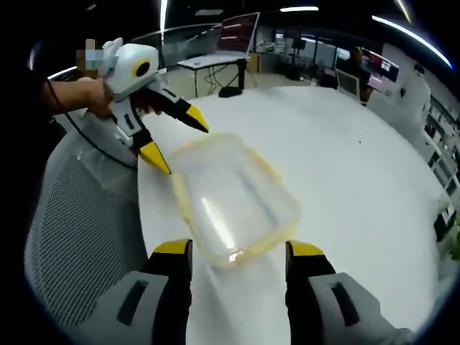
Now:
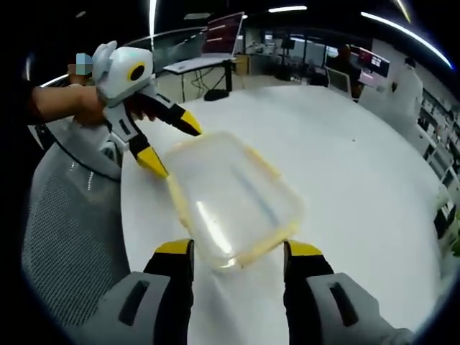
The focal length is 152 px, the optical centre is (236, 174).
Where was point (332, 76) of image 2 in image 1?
[342, 78]
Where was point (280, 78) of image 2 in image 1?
[290, 78]
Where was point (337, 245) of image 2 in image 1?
[338, 237]
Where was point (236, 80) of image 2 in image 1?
[248, 78]
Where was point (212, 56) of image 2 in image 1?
[227, 54]
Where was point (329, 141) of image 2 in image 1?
[335, 142]
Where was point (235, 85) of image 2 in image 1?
[247, 83]
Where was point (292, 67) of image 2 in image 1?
[302, 67]
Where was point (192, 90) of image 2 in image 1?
[204, 86]
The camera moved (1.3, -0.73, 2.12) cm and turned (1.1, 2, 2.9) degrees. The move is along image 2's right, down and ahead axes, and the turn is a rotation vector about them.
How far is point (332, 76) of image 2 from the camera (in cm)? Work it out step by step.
Same point in image 1: (342, 78)
Lens distortion: too large to triangulate
Estimated depth ≈ 144.1 cm
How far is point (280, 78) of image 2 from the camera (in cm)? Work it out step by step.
Same point in image 1: (290, 78)
Lens distortion: too large to triangulate
Estimated depth ≈ 386.6 cm
